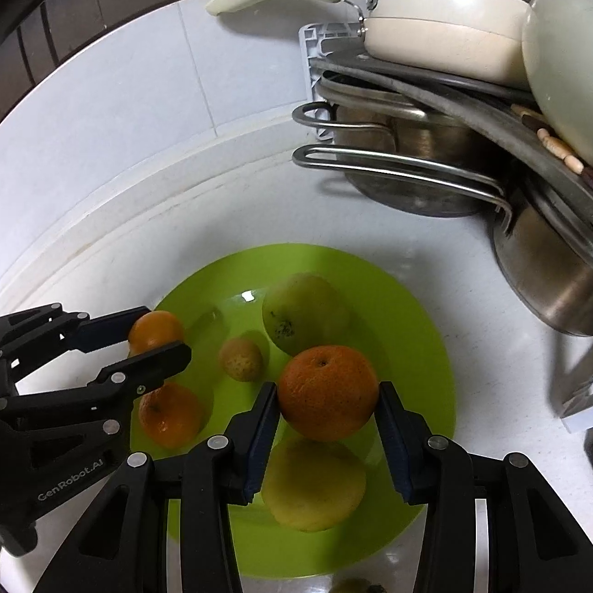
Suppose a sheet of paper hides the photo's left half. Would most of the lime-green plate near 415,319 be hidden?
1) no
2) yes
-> 1)
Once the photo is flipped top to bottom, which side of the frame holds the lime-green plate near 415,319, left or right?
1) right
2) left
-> 1)
